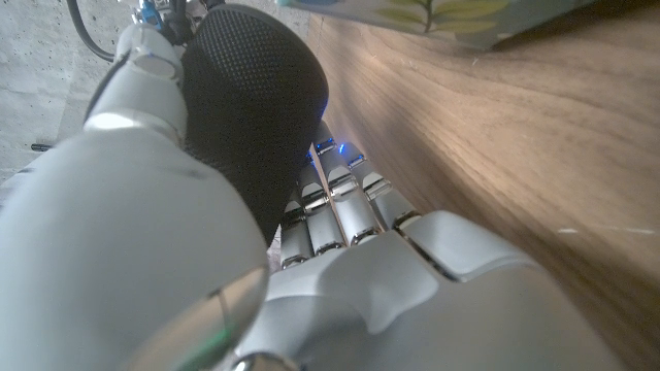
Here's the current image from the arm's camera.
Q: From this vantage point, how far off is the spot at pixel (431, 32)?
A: 103 mm
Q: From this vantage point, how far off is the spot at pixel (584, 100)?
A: 86 mm
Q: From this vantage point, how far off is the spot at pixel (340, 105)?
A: 375 mm
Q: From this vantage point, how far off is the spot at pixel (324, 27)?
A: 538 mm
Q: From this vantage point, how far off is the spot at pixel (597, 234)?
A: 81 mm
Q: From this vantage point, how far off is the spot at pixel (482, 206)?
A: 124 mm
